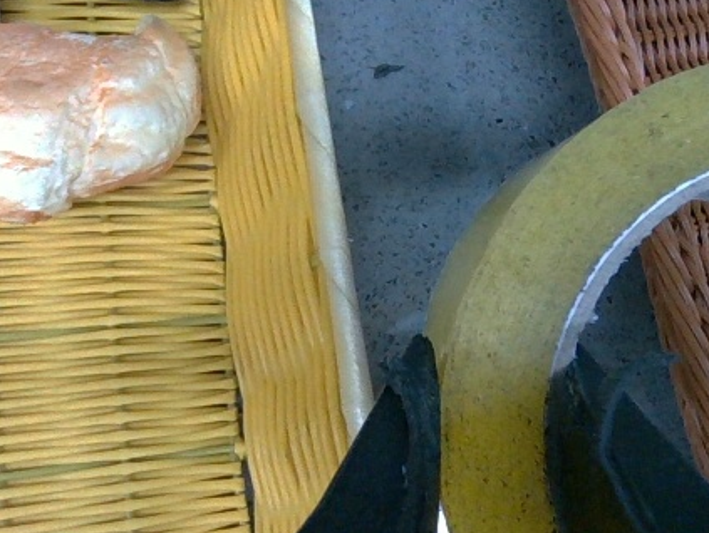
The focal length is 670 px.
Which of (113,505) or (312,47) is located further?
(113,505)

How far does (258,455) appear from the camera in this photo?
224mm

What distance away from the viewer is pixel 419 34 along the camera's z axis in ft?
0.928

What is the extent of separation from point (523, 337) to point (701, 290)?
0.145 m

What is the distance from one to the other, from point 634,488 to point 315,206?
14.0 centimetres

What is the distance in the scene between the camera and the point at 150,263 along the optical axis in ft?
0.802

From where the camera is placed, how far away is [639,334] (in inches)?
10.50

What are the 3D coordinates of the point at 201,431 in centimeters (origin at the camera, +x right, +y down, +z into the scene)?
(-5.2, 5.6, 23.8)

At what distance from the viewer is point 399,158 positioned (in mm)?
270

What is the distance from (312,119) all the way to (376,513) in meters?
0.149

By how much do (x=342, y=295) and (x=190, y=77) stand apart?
0.327 ft

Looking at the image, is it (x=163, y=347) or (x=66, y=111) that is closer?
(x=66, y=111)

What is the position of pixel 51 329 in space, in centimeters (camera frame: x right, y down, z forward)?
(-10.1, 2.1, 23.7)

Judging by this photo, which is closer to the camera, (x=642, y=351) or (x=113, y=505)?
(x=113, y=505)

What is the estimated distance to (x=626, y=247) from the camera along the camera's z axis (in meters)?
0.089

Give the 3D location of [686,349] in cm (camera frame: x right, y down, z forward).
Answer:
(10.5, 2.6, 20.2)

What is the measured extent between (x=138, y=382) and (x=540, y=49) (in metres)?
0.213

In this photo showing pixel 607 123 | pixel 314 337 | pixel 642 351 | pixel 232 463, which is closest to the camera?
pixel 607 123

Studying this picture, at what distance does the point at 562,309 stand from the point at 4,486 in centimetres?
20.8

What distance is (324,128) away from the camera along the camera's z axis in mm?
199

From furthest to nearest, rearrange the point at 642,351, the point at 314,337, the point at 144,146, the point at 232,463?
the point at 642,351, the point at 232,463, the point at 144,146, the point at 314,337

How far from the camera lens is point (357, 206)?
0.863 ft

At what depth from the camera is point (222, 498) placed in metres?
0.234
